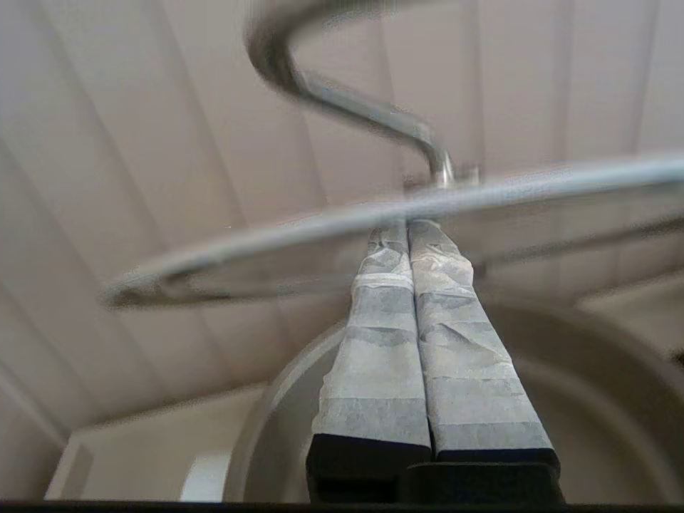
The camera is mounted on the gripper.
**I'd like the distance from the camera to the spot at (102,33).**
It's about 32.9 cm away.

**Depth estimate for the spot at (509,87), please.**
I'd estimate 38.0 cm.

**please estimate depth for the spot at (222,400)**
It's roughly 49.6 cm from the lens.

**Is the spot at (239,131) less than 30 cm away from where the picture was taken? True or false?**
false

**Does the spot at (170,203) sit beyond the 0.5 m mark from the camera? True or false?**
false

